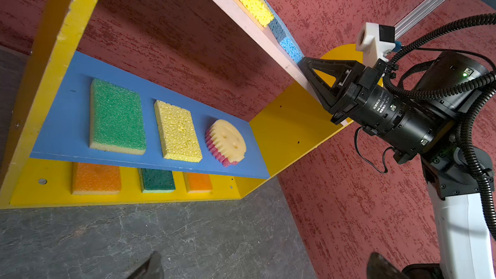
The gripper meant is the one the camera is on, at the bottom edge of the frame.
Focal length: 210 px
Q1. How far across, left or right, is the orange sponge located at (95, 179) from the jaws (inches)? Round it. Positive means right.
A1. -12

Q2. Does reaching the round smiley sponge located at (225, 142) mean moving the hand left or right?
A2. left

Q3. Estimate how far the yellow sponge located at (180, 147) sits to the left or right of the gripper tips. (Unit: inches) Round it. Use signs: + is right.
A3. -6

Q4. Sideways adjustment for the green sponge located at (117, 129) (inches)? Round it. Use signs: + is right.
A4. -9

Q5. Tool tip moves 10 inches along its heading. Still short of the round smiley sponge located at (225, 142) afterwards?
A5. Yes

Q6. In the direction the fingers point, how far is the green sponge located at (117, 129) ahead of the jaws (inches)? Round it.
A6. 9

Q7. Along the approach direction, how far is the yellow sponge located at (180, 147) past the fingertips (inches)? Round it.
A7. 11

